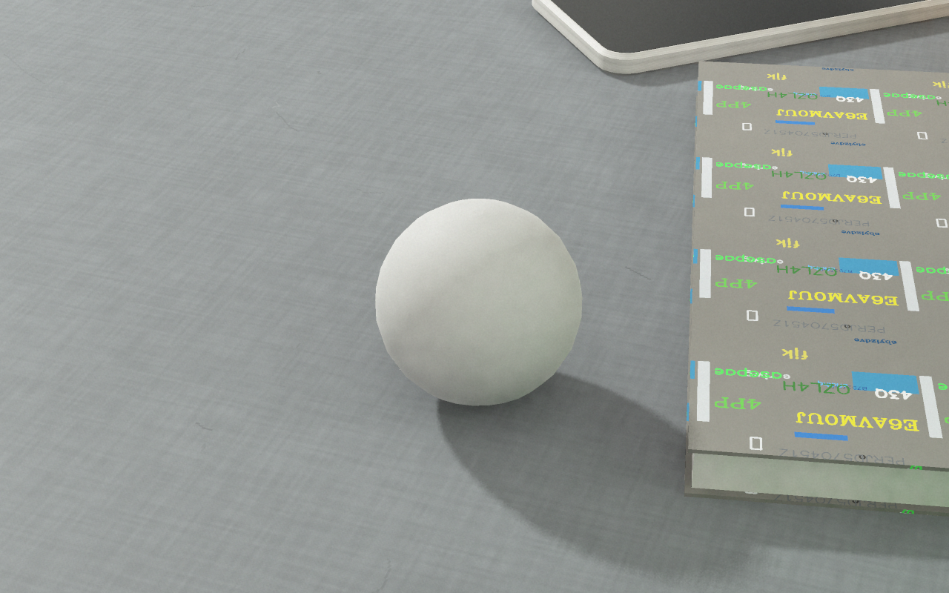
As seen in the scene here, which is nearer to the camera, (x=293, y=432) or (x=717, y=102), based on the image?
(x=293, y=432)

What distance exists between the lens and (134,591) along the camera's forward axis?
0.338 m

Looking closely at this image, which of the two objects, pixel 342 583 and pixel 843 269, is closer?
pixel 342 583

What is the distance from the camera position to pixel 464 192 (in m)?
0.477

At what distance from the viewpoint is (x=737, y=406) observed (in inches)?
14.47

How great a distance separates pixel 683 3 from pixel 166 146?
0.624 feet

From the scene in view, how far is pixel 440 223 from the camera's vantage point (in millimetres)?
370

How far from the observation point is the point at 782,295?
40.6 centimetres

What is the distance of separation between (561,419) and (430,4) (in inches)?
9.85

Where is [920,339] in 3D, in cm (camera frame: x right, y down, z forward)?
(10.6, 1.0, 39.0)

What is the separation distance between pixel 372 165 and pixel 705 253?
0.117 metres

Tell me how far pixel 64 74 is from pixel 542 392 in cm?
23.6

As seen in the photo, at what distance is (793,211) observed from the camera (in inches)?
17.34

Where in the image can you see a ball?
(478, 302)

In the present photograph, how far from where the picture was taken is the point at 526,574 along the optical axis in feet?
1.121

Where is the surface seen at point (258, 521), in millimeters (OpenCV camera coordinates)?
(-47, 49, 356)

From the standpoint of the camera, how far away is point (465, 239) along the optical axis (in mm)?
365

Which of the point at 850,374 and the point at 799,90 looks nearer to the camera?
the point at 850,374
